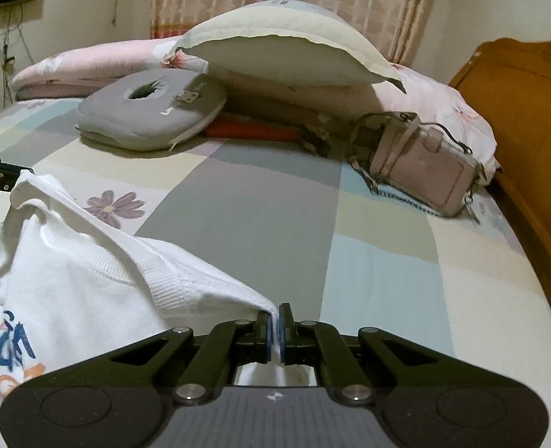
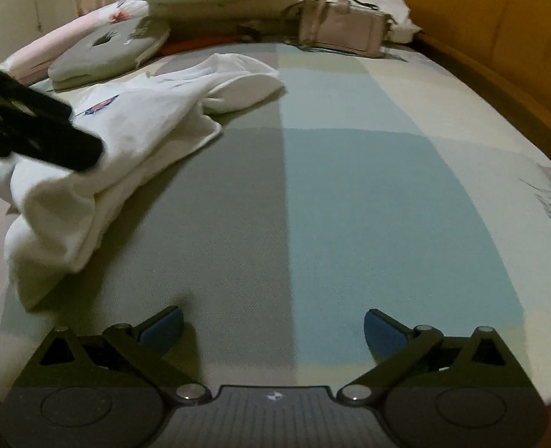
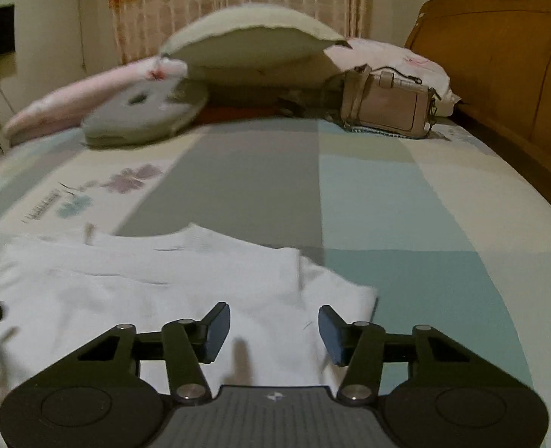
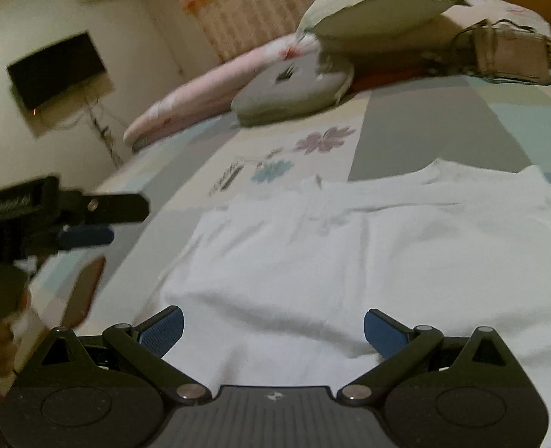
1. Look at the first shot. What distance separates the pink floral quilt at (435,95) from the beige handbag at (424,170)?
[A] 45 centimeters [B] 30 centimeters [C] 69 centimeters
[B]
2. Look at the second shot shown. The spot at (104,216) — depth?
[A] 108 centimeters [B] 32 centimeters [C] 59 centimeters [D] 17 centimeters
[D]
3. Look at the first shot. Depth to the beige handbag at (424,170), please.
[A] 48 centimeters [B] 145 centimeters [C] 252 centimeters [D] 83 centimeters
[A]
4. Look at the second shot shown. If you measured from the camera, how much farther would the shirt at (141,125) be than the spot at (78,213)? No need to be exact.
5 centimeters
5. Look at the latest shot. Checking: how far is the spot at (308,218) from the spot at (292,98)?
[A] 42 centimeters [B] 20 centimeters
[A]
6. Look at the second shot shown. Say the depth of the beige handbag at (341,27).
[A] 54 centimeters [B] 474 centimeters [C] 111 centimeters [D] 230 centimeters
[A]
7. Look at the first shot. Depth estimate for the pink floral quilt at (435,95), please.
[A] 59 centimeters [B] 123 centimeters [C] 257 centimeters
[A]
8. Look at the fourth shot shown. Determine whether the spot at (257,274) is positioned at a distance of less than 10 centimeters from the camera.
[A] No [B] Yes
[A]
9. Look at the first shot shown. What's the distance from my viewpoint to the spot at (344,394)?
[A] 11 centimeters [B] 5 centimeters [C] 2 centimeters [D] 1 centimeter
[B]
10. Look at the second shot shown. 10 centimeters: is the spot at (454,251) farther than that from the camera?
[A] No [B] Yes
[B]
